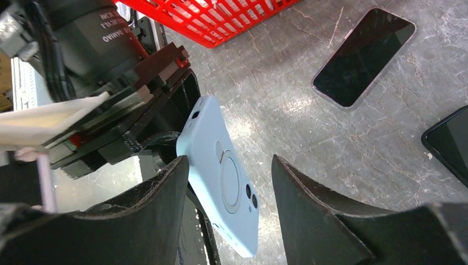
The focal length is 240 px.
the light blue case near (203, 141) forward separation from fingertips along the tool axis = 2.2cm
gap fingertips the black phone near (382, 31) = 33.9cm
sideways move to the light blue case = left: 1.8cm
